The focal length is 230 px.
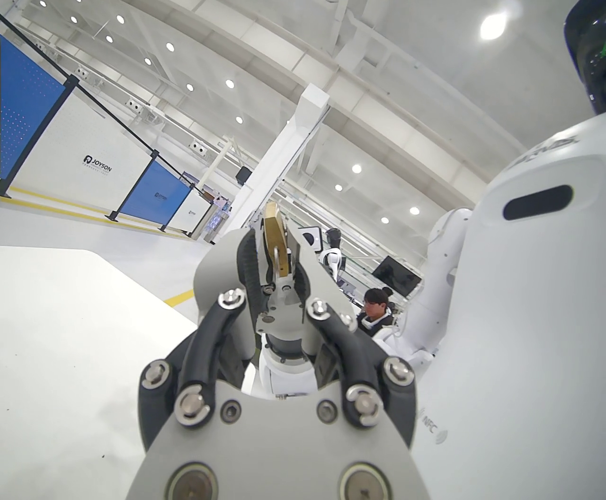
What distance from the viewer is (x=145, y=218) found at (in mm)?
3766

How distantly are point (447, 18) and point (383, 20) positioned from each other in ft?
2.217

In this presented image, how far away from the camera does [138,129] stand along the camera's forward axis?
5319mm

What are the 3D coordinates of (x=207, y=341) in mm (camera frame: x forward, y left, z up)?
(74, 26, -29)

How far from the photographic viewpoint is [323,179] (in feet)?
19.045

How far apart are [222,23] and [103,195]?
3.250m

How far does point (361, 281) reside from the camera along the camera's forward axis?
574.9cm

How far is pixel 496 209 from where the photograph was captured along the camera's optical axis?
24.2 cm

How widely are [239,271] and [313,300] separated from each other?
1.38 inches

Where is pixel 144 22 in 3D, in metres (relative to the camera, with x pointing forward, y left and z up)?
(3.983, 2.783, 4.516)

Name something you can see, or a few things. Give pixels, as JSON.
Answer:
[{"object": "key", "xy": [274, 231]}]

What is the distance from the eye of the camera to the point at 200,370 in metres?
0.066

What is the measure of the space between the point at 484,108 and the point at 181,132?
5.991 m

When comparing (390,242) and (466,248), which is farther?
(390,242)

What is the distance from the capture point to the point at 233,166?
5891 millimetres

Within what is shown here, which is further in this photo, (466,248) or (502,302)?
(466,248)

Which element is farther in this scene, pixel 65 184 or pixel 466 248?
pixel 65 184

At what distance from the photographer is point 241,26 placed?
3357mm
